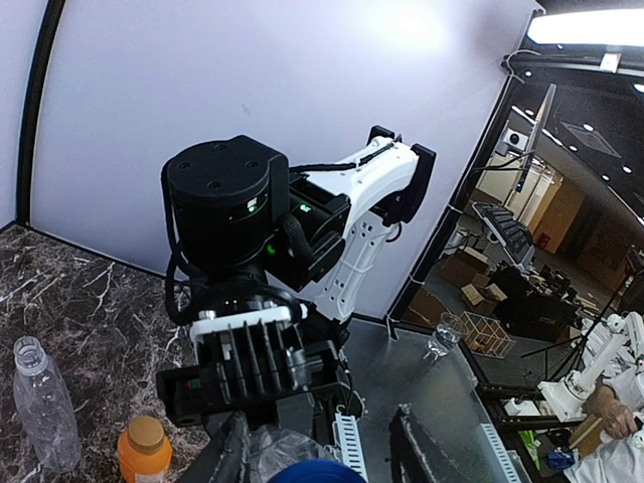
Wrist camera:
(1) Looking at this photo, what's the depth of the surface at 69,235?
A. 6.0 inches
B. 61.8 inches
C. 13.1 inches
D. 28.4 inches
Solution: D
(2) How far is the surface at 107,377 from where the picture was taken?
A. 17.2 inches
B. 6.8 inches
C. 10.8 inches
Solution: A
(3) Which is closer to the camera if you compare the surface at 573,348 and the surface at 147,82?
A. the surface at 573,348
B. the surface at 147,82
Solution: B
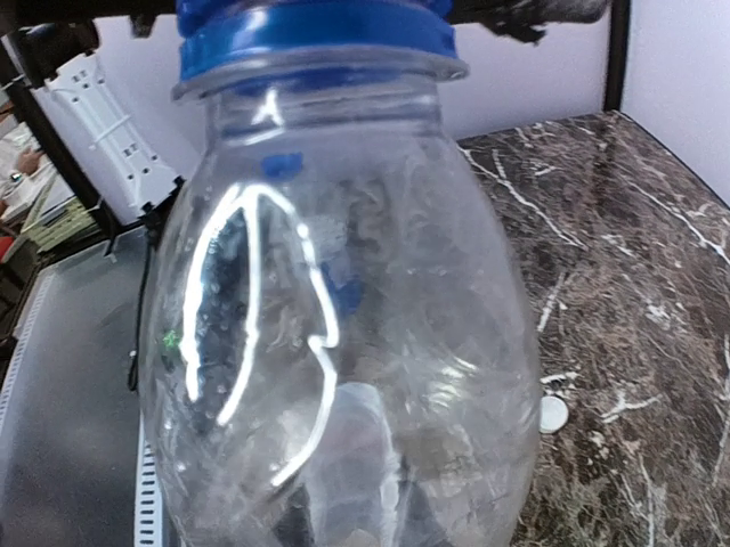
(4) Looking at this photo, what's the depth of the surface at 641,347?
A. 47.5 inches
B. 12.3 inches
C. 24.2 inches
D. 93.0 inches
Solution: B
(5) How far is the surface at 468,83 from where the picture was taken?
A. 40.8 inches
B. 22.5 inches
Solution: B
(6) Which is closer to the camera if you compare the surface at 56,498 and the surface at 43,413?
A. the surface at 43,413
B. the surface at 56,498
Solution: B
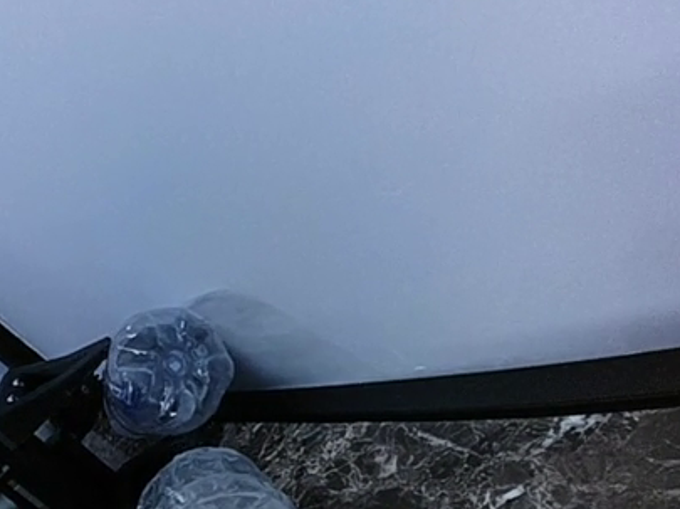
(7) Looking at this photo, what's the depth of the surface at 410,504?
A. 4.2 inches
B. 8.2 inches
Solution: B
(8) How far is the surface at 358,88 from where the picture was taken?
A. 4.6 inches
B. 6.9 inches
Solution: B
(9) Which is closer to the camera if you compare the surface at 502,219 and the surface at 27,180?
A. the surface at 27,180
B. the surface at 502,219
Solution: B
